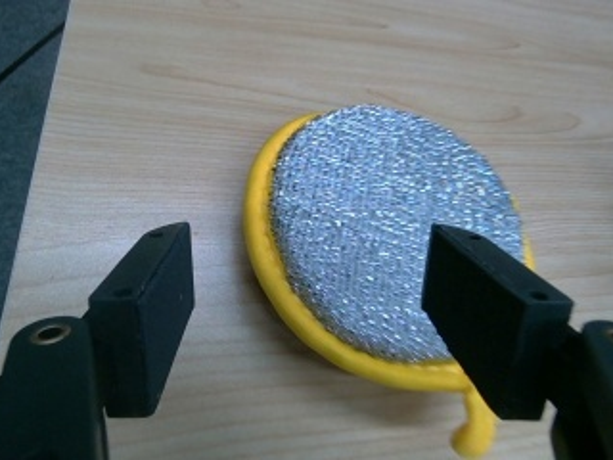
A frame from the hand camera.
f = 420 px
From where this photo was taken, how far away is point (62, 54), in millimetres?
I'd say 185 mm.
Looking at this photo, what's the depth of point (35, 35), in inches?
About 37.4 in from the camera.
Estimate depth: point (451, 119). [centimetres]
Looks like 23.9 cm.
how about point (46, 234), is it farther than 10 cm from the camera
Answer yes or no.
yes
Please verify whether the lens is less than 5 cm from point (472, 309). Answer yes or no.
no
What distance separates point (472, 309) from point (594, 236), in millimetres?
About 183 mm, straight-line.
